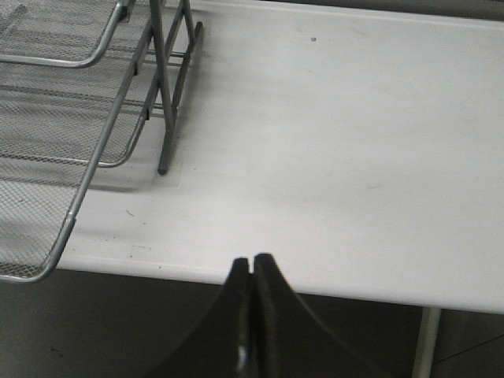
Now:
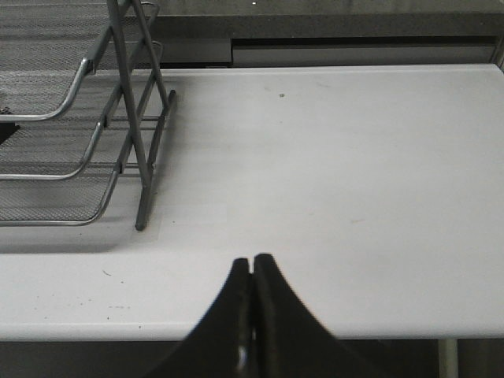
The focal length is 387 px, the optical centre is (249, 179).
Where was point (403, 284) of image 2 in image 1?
[408, 254]
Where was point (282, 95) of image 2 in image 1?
[314, 39]
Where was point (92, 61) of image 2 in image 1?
[127, 7]
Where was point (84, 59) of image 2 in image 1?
[118, 4]
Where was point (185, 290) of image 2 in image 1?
[202, 238]
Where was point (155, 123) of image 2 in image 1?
[180, 59]
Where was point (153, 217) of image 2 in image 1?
[174, 162]
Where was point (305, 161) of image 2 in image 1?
[329, 117]
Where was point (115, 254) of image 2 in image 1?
[138, 195]
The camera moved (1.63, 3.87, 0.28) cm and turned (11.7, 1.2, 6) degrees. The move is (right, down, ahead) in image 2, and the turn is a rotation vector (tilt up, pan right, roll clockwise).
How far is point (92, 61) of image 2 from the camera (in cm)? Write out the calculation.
In image 1: (127, 7)
Lens distortion: small
Without the rotation = (127, 7) rotated by (-11.7, -1.2, -6) degrees = (113, 107)
Shift in y = 107 − 61 = 46 px
Pixels from centre = 107 − 179 = -72 px
Depth = (focal length × move down − pixels from centre × move ahead) / shift = (387 × 3.87 − (-72) × 0.28) / 46 = (1497.69 − (-20.16)) / 46 = 1517.85 / 46 = 33.0 cm
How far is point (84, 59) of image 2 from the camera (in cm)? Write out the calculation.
In image 1: (118, 4)
Lens distortion: small
Without the rotation = (118, 4) rotated by (-11.7, -1.2, -6) degrees = (105, 105)
Shift in y = 105 − 59 = 46 px
Pixels from centre = 105 − 179 = -74 px
Depth = (focal length × move down − pixels from centre × move ahead) / shift = (387 × 3.87 − (-74) × 0.28) / 46 = (1497.69 − (-20.72)) / 46 = 1518.41 / 46 = 33.0 cm
